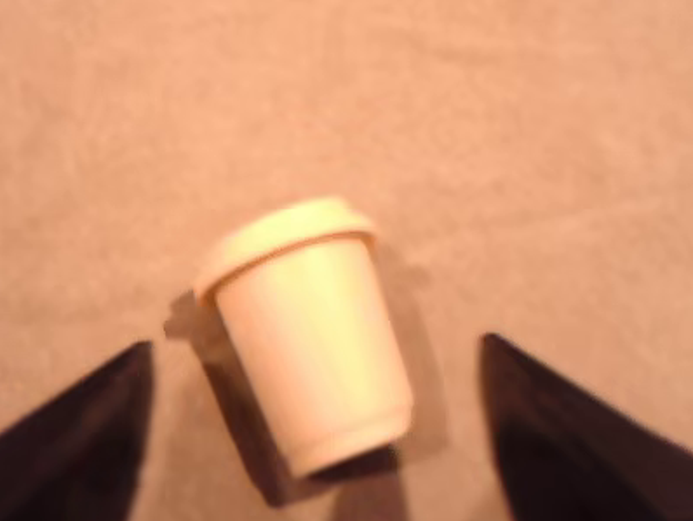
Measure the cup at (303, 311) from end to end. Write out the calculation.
Actual span: about 4.2 cm
Opposite edges: (267, 217), (359, 454)
Span in the image = sqrt((359 - 267)^2 + (454 - 217)^2) = 254 px
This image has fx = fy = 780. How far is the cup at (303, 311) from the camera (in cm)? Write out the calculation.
Depth = focal length * actual span / span in the image = 780 * 4.2 / 254 = 12.9 cm
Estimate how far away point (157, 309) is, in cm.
15.5
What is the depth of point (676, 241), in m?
0.20
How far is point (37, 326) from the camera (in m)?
0.15
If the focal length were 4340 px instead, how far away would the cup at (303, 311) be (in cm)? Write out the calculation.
Depth = focal length * actual span / span in the image = 4340 * 4.2 / 254 = 71.8 cm
